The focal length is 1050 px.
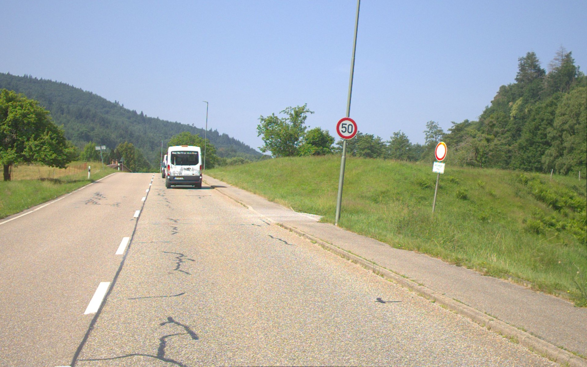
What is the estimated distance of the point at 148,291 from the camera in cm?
1292

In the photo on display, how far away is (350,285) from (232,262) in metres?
3.58

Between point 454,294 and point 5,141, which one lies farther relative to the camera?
point 5,141

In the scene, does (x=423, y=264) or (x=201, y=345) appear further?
(x=423, y=264)

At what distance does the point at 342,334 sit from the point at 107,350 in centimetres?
219

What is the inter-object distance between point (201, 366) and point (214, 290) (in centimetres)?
494

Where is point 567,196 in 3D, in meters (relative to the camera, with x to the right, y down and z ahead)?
(17.96, 1.07, 68.10)

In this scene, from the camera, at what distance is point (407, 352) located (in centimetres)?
875

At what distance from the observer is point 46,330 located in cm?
983

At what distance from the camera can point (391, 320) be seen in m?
10.7

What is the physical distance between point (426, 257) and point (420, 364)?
966 cm

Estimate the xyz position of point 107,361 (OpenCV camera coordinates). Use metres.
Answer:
(-1.45, 1.42, 8.27)

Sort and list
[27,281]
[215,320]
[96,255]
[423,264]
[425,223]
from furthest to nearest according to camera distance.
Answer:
[425,223]
[96,255]
[423,264]
[27,281]
[215,320]

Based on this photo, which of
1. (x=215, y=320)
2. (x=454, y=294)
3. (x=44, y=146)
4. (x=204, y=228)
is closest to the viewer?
(x=215, y=320)

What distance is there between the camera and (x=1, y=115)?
68317mm

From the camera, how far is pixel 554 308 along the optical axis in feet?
36.8

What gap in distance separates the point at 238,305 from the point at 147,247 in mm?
7887

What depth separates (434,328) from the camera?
396 inches

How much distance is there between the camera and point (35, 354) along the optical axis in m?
8.60

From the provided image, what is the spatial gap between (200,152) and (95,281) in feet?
149

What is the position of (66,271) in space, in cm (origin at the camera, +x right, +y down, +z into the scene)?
(-328, 132, 1527)

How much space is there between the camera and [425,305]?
11816mm

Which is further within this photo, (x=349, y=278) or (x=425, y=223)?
(x=425, y=223)
